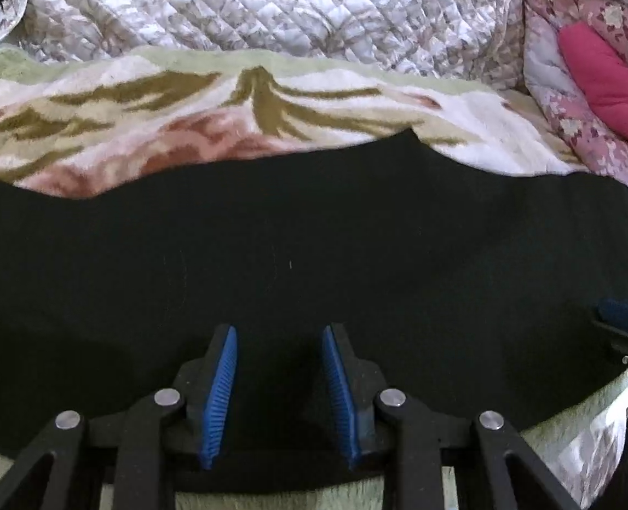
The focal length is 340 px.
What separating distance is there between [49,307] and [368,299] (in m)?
0.156

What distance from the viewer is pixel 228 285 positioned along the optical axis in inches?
6.03

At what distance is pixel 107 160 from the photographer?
0.219 m

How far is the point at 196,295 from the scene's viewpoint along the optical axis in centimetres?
14.7

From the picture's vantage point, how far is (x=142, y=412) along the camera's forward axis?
0.221ft

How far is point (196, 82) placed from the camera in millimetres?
311

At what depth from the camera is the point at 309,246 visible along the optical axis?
0.571ft

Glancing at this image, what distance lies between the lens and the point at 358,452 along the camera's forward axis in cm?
6.8

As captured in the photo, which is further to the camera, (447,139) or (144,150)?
(447,139)

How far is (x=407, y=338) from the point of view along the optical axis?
0.149 meters

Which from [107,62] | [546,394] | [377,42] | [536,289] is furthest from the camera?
[377,42]

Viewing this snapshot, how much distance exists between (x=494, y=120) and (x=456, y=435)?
0.420 metres

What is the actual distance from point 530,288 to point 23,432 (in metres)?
0.277

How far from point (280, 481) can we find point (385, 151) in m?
0.214

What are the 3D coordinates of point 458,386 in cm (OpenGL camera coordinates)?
(6.9, -6.1, -14.0)

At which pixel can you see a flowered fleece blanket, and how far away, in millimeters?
(150,114), 266 millimeters

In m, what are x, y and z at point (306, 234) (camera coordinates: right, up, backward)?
(-0.004, 0.011, -0.178)

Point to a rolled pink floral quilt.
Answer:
[621, 87]

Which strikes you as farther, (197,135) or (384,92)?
(384,92)
